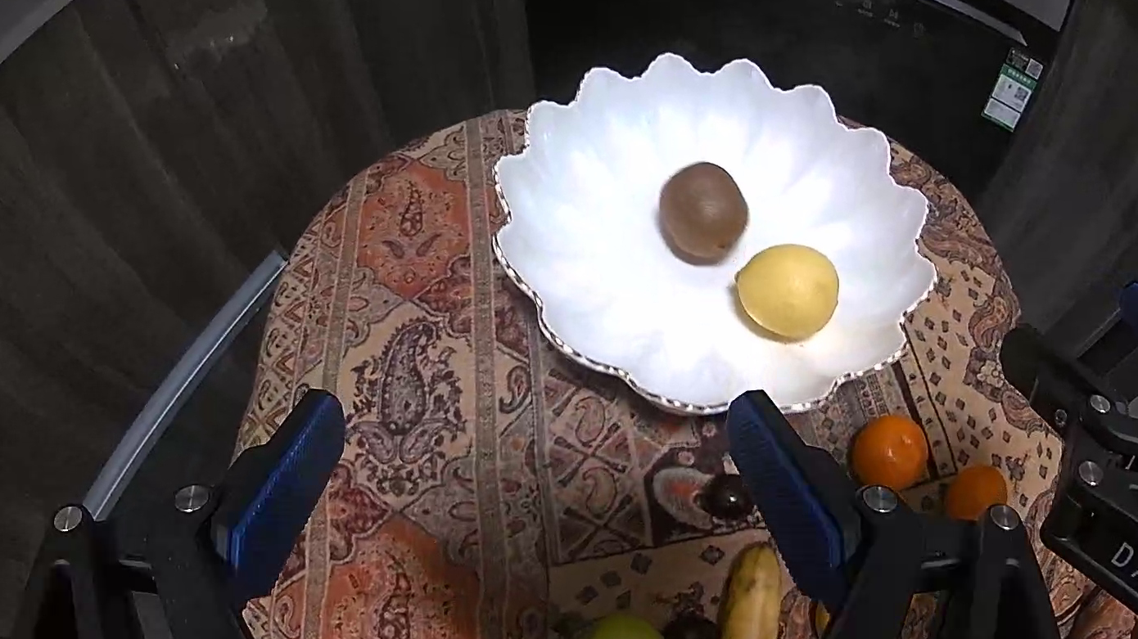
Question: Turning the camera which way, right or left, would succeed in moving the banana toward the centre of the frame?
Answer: right

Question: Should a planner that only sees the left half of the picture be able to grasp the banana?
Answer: no

